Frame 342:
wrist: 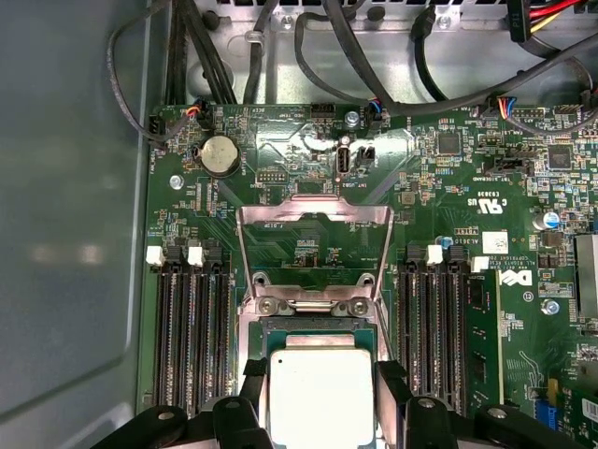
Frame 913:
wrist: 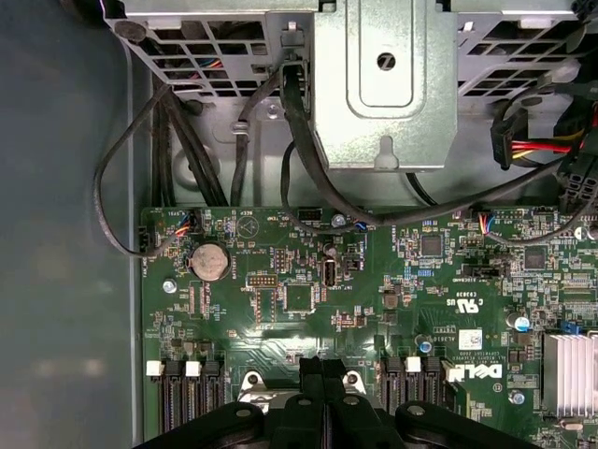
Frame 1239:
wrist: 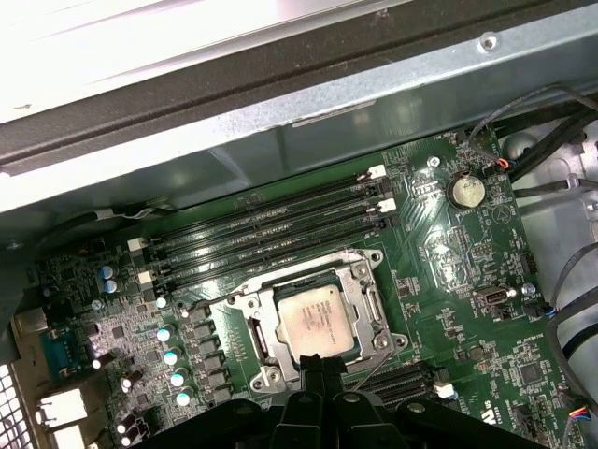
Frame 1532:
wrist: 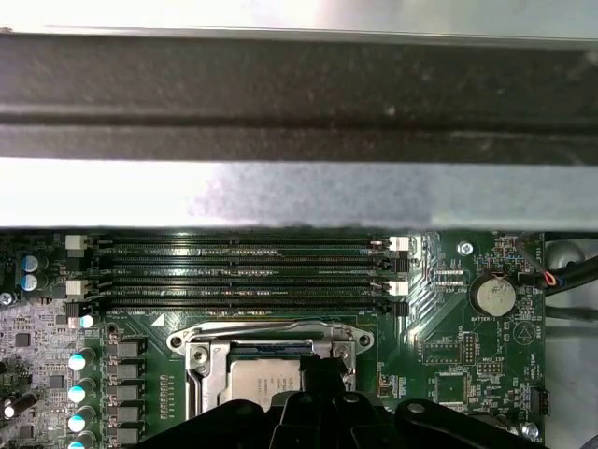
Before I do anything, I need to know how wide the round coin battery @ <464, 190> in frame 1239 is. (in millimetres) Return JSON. {"value_mm": 24}
